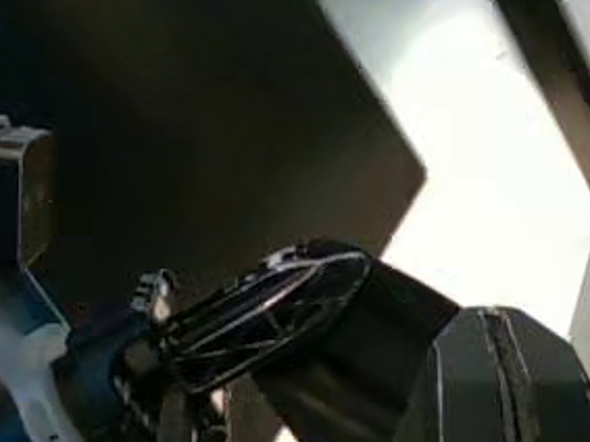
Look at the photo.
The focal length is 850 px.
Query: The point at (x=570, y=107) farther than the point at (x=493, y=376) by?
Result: 106.1 cm more distance.
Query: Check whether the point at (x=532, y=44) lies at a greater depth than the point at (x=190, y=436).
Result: Yes.
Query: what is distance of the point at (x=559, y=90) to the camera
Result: About 113.8 cm.
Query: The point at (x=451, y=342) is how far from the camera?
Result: Its depth is about 8.9 cm.
